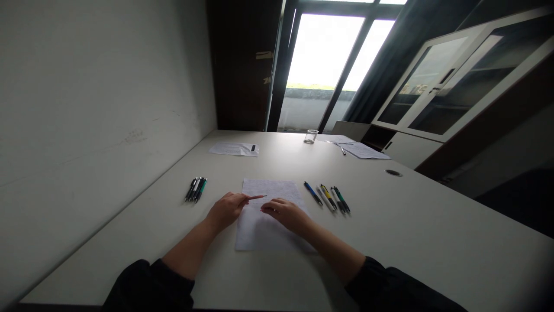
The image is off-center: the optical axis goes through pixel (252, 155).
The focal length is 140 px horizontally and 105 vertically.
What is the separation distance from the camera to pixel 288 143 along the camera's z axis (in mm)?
985

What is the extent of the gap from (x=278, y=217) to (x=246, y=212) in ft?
0.333

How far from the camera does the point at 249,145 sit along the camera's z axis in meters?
0.887

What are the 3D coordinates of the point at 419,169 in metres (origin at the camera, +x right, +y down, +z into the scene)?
(1.663, 0.184, 1.342)

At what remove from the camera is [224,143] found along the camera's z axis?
908mm

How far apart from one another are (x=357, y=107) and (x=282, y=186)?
212.4 cm

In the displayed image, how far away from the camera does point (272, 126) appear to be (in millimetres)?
2188

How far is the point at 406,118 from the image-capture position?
1429 millimetres

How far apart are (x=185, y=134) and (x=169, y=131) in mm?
141

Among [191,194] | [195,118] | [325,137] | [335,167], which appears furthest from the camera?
[325,137]

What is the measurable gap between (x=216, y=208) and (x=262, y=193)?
0.189 metres

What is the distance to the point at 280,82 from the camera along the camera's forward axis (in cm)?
176.2

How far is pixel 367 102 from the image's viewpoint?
178.6cm

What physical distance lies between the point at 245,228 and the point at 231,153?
0.509 meters

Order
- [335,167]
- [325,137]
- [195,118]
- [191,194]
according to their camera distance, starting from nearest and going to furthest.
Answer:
1. [191,194]
2. [335,167]
3. [195,118]
4. [325,137]

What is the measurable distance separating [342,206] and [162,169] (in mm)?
694

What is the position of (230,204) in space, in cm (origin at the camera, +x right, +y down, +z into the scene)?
(-5.8, 16.9, 34.6)

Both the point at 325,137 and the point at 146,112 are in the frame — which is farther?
the point at 325,137

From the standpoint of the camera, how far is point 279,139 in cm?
102.0

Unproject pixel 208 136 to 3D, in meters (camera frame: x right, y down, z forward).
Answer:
(-0.338, -0.188, 1.034)

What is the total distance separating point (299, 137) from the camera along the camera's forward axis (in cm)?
109.8

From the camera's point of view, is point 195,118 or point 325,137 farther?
point 325,137
